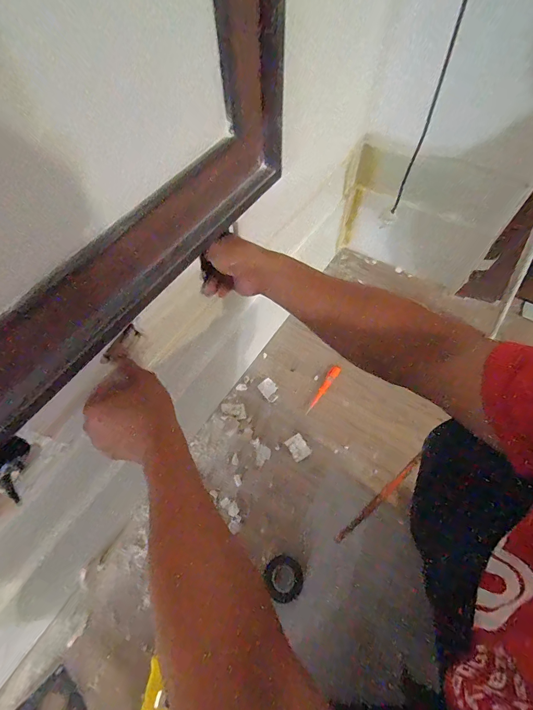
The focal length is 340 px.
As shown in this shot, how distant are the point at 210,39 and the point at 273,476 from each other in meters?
0.65

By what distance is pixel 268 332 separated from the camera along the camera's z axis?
2.591ft

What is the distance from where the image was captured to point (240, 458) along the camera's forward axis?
0.68 m

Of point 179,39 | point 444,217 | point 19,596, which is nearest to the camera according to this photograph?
point 179,39

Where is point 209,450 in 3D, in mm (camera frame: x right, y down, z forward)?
(-116, 196, 691)

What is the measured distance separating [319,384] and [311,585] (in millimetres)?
374

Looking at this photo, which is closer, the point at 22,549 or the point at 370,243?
the point at 22,549

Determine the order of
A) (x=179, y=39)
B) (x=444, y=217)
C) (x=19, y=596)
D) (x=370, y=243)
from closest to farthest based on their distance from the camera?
(x=179, y=39) < (x=19, y=596) < (x=444, y=217) < (x=370, y=243)

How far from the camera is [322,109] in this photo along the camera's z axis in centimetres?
71.3

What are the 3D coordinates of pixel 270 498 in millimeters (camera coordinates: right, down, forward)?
(9, 278, 653)

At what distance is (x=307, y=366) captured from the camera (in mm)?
767

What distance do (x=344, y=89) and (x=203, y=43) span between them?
456mm

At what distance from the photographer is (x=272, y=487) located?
0.66 m

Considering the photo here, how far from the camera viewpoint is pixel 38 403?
1.219 feet

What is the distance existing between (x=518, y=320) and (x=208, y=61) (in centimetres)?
86.6

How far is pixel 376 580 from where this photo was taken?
0.58m

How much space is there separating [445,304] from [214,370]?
2.093ft

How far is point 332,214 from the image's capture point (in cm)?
84.4

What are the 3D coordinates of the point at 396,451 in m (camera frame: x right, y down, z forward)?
(0.265, 0.198, 0.689)

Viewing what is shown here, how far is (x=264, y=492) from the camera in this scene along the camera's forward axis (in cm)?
65.6

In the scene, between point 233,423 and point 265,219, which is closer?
point 233,423

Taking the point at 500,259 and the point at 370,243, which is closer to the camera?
the point at 500,259

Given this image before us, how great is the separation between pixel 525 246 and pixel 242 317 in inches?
24.37
